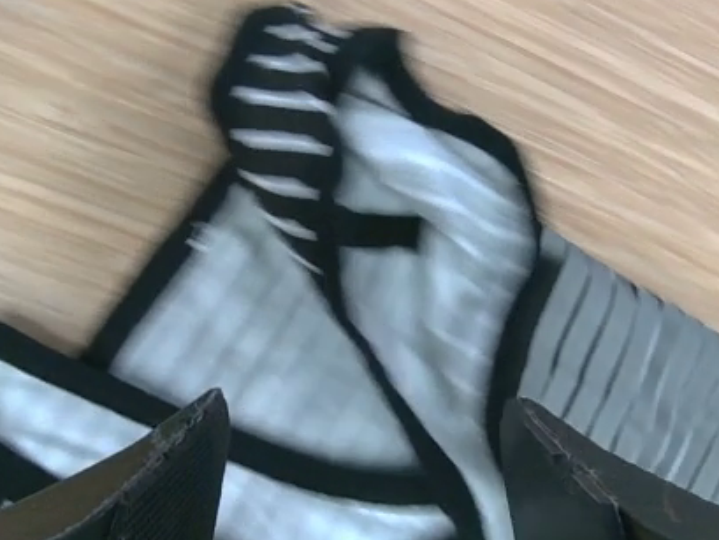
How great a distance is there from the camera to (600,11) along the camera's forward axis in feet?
0.734

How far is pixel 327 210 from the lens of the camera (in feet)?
0.679

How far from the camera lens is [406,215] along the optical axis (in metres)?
0.211

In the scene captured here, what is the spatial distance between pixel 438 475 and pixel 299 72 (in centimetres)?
12.6

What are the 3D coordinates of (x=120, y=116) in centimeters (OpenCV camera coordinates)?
(-6.6, -4.2, 19.8)

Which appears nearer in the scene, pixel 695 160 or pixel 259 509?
pixel 259 509

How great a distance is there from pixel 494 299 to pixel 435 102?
6.3cm

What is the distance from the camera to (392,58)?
0.211m

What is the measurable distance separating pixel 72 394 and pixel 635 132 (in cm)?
19.1

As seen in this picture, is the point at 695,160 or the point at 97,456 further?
the point at 695,160

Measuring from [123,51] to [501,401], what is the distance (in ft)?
0.495

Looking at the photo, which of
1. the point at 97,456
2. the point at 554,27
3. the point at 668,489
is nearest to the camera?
the point at 668,489

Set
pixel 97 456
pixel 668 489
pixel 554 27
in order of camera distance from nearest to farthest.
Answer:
pixel 668 489, pixel 97 456, pixel 554 27

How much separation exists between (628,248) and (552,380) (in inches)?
2.00

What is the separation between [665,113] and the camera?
22.7cm

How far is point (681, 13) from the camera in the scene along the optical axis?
229mm

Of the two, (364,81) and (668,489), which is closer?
(668,489)

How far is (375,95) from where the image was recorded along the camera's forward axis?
21.0 centimetres

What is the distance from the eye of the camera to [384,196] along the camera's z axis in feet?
0.689

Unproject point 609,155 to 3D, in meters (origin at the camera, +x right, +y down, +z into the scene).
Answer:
(0.081, -0.037, 0.224)

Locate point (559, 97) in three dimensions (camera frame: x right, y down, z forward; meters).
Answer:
(0.064, -0.054, 0.221)

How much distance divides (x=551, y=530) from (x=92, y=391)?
0.451 feet

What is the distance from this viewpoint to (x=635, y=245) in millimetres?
225
